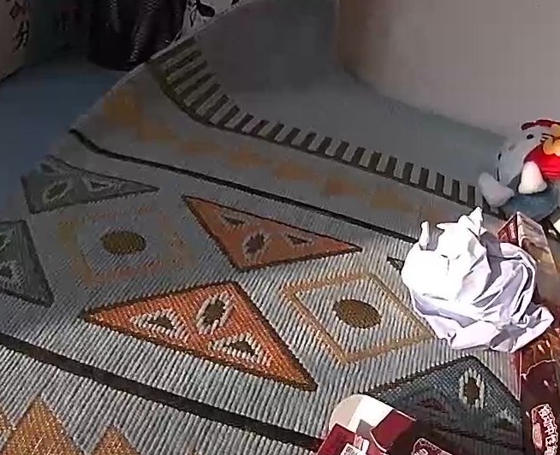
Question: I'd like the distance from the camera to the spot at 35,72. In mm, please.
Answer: The camera is 361 millimeters from the spot at 35,72.

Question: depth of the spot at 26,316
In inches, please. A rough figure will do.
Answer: The depth is 7 inches.

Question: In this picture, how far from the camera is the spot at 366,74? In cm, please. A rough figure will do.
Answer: Looks like 41 centimeters.

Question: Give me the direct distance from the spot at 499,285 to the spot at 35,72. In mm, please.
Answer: About 352 millimeters.

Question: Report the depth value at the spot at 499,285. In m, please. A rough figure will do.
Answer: 0.18 meters or so.

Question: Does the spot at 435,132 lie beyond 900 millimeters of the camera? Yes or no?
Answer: no

